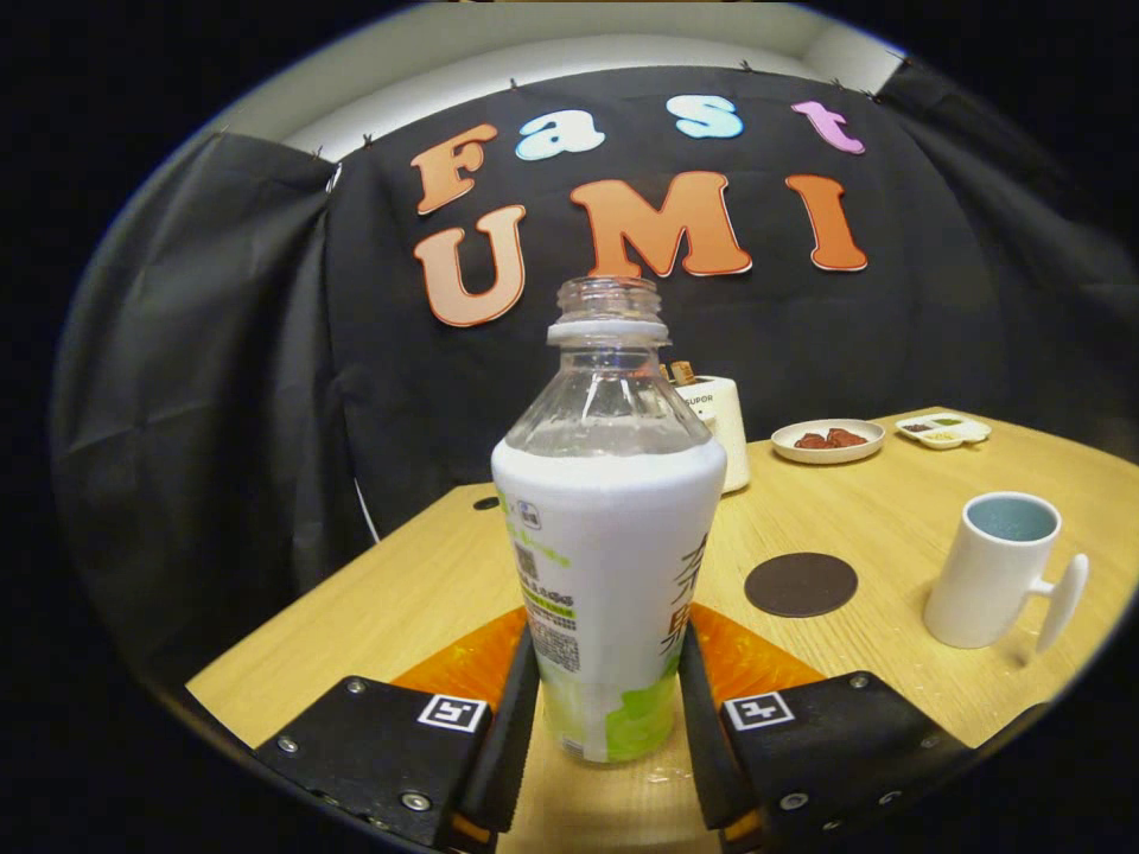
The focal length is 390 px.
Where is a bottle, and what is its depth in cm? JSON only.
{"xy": [605, 534], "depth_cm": 8.0}
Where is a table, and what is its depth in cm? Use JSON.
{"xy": [411, 593], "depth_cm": 37.2}
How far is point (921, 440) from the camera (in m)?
0.46
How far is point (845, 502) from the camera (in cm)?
38.8
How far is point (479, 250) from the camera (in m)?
0.70
